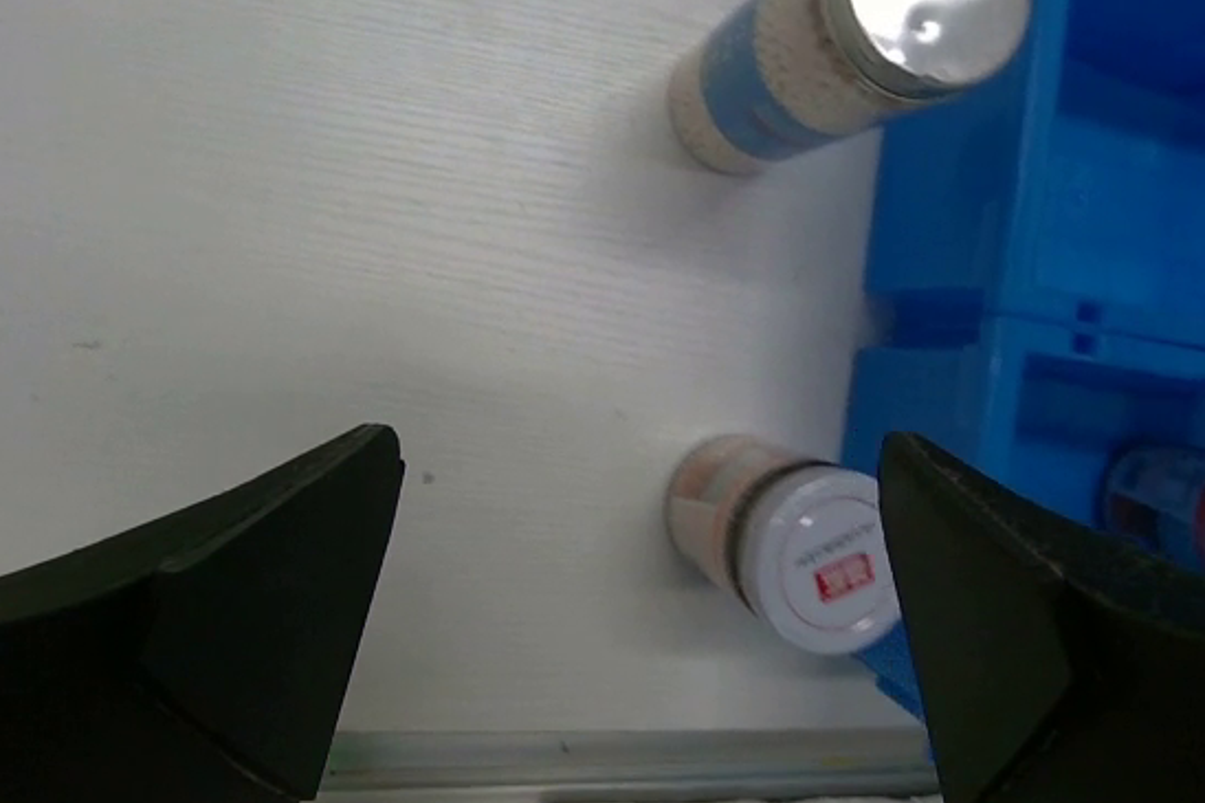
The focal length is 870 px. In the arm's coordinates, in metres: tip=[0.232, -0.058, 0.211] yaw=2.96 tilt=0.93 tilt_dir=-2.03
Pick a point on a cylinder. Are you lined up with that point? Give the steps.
Cylinder: at (898, 12)
Where the gripper would land if lowered vertically: (476, 393)
Offset right in the image ≈ 0.087 m
Offset up in the image ≈ 0.104 m
Image right, in the arm's axes = (cos(yaw), sin(yaw)) = (cos(2.96), sin(2.96)) = (-0.984, 0.181)
Image up, in the arm's axes = (-sin(yaw), cos(yaw)) = (-0.181, -0.984)
Move = offset right * image right + offset up * image up = 0.087 * (-0.984, 0.181) + 0.104 * (-0.181, -0.984) = (-0.104, -0.087) m
Goal = tip + move = (0.232, -0.058) + (-0.104, -0.087) = (0.128, -0.145) m
Distance to move = sqrt((-0.104)^2 + (-0.087)^2) = 0.136 m
Lined up (within 0.02 m)? 0.136 >= 0.02, so no
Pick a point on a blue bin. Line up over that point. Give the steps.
Blue bin: at (1137, 183)
Where the gripper would land if lowered vertically: (476, 393)
Offset right in the image ≈ 0.326 m
Offset up in the image ≈ 0.101 m
Image right, in the arm's axes = (cos(yaw), sin(yaw)) = (cos(2.96), sin(2.96)) = (-0.984, 0.181)
Image up, in the arm's axes = (-sin(yaw), cos(yaw)) = (-0.181, -0.984)
Move = offset right * image right + offset up * image up = 0.326 * (-0.984, 0.181) + 0.101 * (-0.181, -0.984) = (-0.339, -0.040) m
Goal = tip + move = (0.232, -0.058) + (-0.339, -0.040) = (-0.107, -0.098) m
Distance to move = sqrt((-0.339)^2 + (-0.040)^2) = 0.341 m
Lined up already (within 0.02 m)? 0.341 >= 0.02, so no
